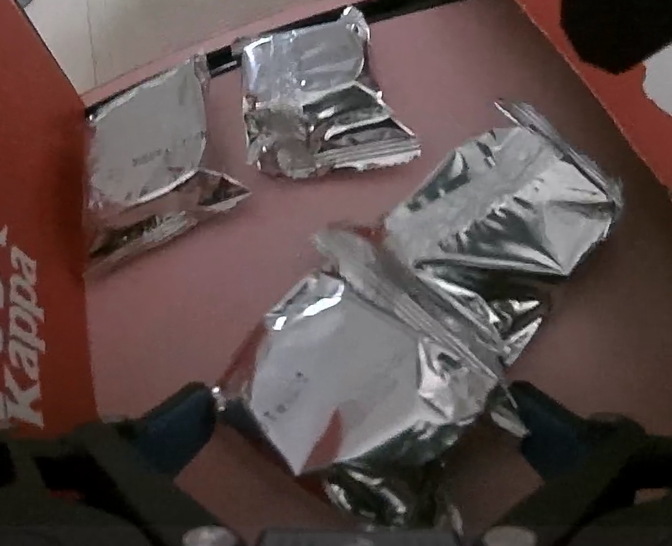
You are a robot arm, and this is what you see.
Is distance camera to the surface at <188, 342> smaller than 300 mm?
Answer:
yep
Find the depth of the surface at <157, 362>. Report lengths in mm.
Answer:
173 mm
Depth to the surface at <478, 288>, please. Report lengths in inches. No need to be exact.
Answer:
6 in
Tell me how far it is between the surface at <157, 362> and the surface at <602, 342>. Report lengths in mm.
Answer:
154 mm
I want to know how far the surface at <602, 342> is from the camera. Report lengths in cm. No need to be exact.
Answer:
15 cm
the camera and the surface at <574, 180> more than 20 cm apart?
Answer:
nope
